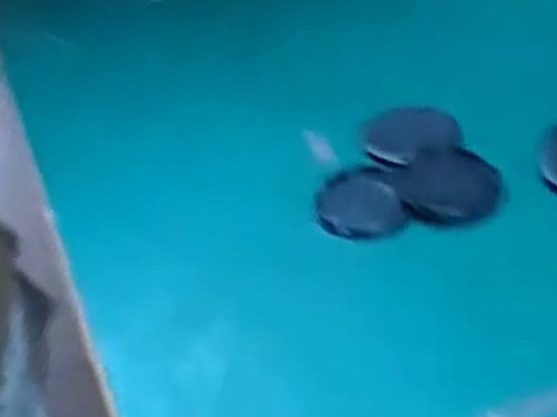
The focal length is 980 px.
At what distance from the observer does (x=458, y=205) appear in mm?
451

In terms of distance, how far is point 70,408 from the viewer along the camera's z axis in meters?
1.218

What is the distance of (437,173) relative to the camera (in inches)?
18.76

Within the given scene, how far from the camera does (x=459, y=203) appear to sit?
0.452 metres

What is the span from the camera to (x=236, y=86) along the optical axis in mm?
641

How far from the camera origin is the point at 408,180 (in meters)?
0.477

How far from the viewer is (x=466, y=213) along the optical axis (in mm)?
449

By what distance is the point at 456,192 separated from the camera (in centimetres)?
46.0
